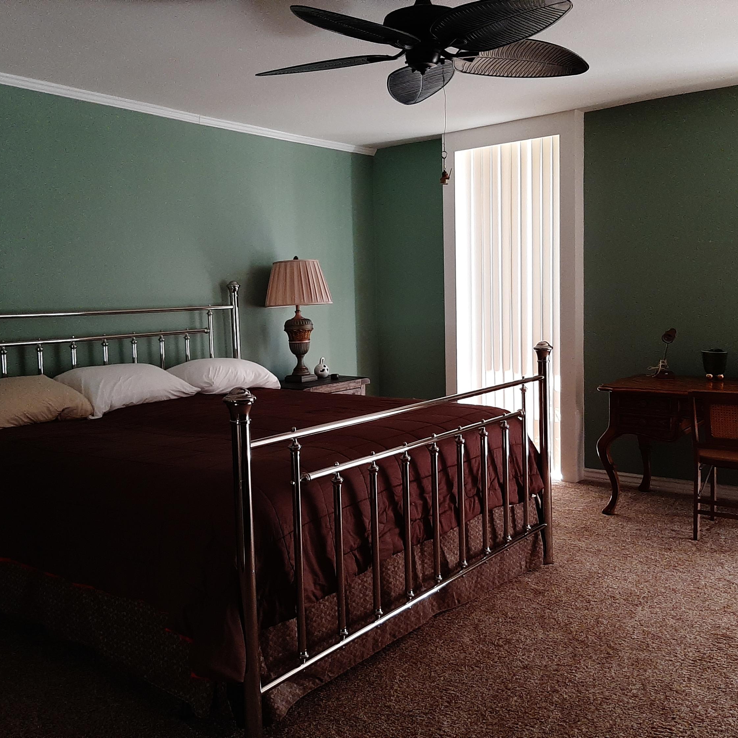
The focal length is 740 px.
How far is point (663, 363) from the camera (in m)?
4.559
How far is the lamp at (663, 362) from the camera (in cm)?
462.9
